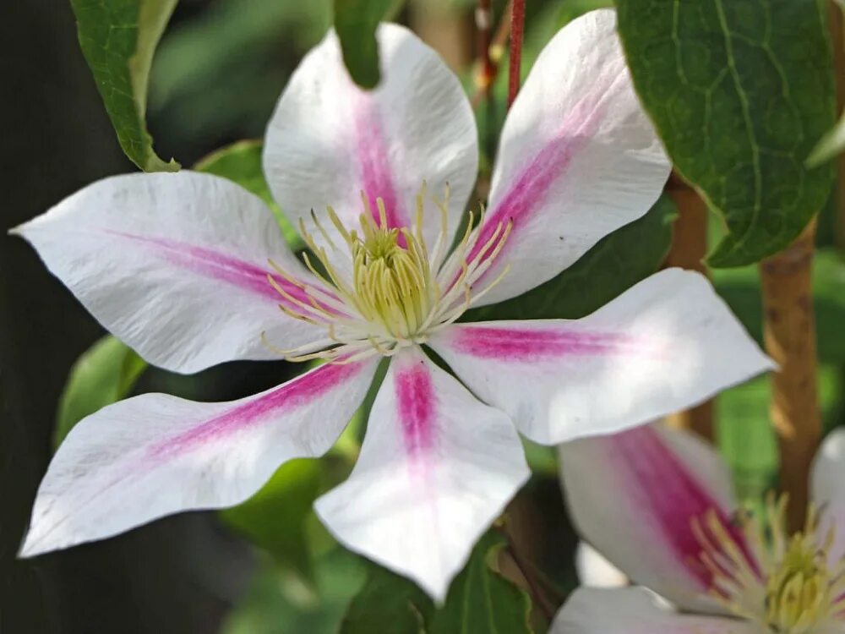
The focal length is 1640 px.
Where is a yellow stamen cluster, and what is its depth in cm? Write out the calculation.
Pixel: (385, 281)
Edge pixels: (265, 341), (504, 244)
Size in pixels = √((504 − 265)² + (341 − 244)²) = 258 px
Actual size ≈ 5.0 cm
Distance = focal length × actual size / size in pixels = 1640 × 5.0 / 258 = 31.8 cm
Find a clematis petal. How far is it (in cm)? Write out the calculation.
Pixel: (186, 454)
Edge pixels: (34, 510), (368, 385)
Size in pixels = √((368 − 34)² + (510 − 385)²) = 357 px
Actual size ≈ 6.1 cm
Distance = focal length × actual size / size in pixels = 1640 × 6.1 / 357 = 28.0 cm
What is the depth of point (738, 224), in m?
0.279
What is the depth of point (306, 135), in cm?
32.8
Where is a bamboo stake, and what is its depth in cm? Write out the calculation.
Pixel: (793, 365)
Edge pixels: (798, 527), (808, 226)
Size in pixels = √((808 − 798)² + (527 − 226)²) = 301 px
Actual size ≈ 6.7 cm
Distance = focal length × actual size / size in pixels = 1640 × 6.7 / 301 = 36.5 cm
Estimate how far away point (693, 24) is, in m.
0.278
